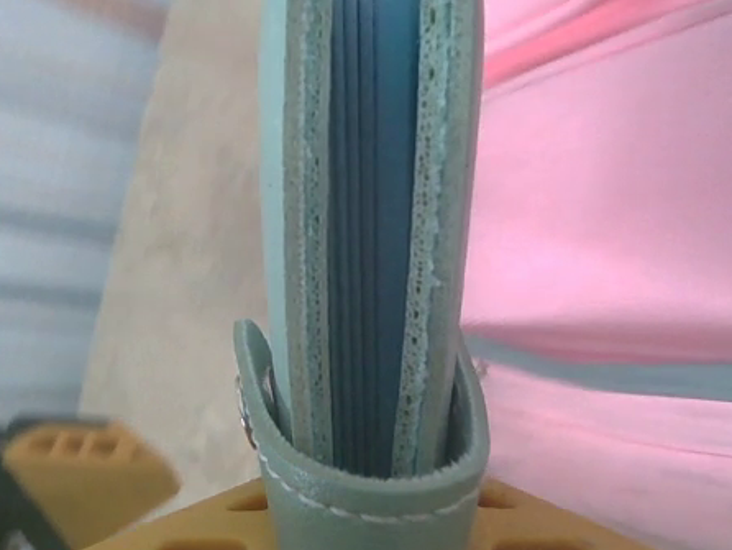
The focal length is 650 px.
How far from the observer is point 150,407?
0.540m

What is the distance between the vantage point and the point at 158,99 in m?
0.597

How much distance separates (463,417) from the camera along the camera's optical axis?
6.5 cm

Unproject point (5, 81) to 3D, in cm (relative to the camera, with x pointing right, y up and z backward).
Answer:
(-32.2, 17.3, -57.4)

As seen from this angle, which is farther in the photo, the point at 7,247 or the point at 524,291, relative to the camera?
the point at 7,247

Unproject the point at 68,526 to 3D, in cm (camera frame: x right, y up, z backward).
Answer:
(-11.9, -10.0, -25.8)

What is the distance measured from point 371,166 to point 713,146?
0.469ft

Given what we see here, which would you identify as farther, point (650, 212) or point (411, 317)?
point (650, 212)

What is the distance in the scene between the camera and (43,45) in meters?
0.584

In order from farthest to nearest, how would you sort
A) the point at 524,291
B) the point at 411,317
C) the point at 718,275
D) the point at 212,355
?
the point at 212,355
the point at 524,291
the point at 718,275
the point at 411,317

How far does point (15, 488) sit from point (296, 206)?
0.803ft

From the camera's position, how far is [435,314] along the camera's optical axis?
0.205ft

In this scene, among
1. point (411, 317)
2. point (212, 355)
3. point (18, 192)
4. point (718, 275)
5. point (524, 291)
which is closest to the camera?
point (411, 317)

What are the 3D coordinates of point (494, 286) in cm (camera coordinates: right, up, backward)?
(4.4, -0.4, -21.8)

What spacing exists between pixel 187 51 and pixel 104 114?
12.9 cm

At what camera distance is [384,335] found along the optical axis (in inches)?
2.59

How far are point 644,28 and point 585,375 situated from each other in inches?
4.04

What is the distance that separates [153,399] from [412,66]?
52.4cm

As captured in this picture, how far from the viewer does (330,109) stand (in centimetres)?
6.0

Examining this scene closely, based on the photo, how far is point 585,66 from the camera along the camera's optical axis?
0.653ft

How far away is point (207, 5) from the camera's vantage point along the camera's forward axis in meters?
0.548

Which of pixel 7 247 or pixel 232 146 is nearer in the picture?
pixel 232 146

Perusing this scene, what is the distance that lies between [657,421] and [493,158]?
100mm
